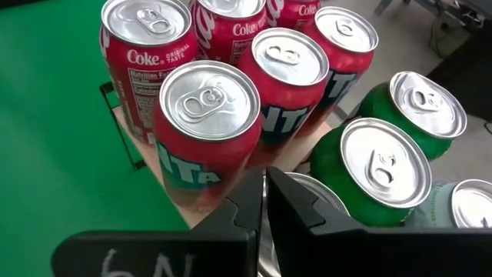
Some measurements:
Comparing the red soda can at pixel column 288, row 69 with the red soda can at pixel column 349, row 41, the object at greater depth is the red soda can at pixel column 349, row 41.
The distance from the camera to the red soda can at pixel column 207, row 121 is 5 inches.
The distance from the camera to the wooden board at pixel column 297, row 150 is 11 inches.
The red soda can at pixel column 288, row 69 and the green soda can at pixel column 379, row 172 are 3 inches apart.
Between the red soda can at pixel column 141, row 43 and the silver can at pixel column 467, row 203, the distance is 8 inches.
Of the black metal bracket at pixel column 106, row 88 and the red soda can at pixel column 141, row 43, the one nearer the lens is the red soda can.
